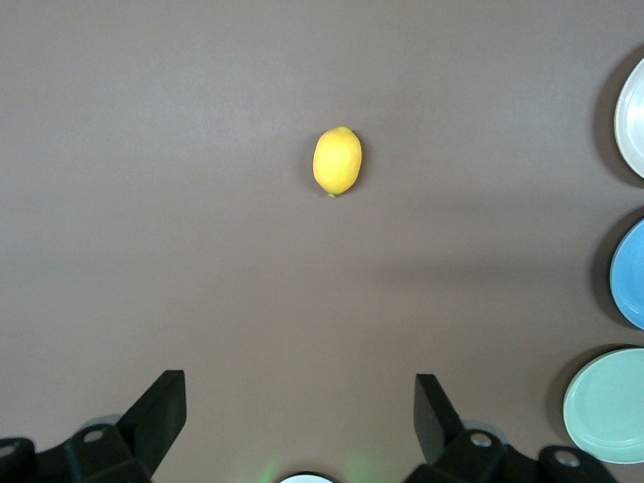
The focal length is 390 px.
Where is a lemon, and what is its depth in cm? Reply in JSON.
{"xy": [338, 150], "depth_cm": 49.1}
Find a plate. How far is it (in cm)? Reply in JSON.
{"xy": [605, 394], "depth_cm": 60.1}
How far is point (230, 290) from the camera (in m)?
0.604
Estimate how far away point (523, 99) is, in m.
0.519
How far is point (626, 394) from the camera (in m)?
0.599
